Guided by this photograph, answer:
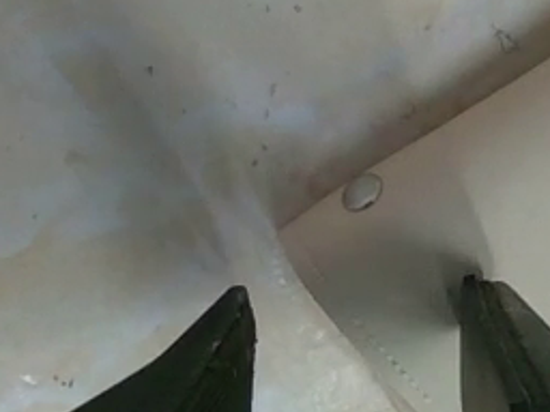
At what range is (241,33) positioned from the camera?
0.441 ft

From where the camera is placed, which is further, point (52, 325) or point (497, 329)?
point (52, 325)

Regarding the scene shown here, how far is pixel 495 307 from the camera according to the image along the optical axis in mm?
133

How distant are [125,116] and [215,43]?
0.055 ft

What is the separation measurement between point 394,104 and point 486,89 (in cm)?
1.6

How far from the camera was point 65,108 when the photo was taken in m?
0.134

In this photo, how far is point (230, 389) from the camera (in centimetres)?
11.3

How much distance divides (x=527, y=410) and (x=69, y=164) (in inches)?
3.01

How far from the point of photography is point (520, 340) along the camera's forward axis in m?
0.118

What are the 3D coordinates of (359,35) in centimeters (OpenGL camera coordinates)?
(1.3, 2.6, -14.0)

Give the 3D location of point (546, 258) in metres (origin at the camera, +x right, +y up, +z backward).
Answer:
(0.044, -0.009, -0.148)

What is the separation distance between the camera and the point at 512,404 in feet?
0.322

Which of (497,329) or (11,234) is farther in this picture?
(11,234)

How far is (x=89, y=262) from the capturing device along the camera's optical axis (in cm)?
14.9

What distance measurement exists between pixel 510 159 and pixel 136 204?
0.191ft

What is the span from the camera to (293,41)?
13.7 centimetres

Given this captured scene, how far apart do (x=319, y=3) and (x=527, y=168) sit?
0.134 feet

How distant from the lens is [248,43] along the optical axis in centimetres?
13.6

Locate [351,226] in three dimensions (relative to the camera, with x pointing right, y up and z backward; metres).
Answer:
(0.012, -0.003, -0.145)

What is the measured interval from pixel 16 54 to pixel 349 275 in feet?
0.192
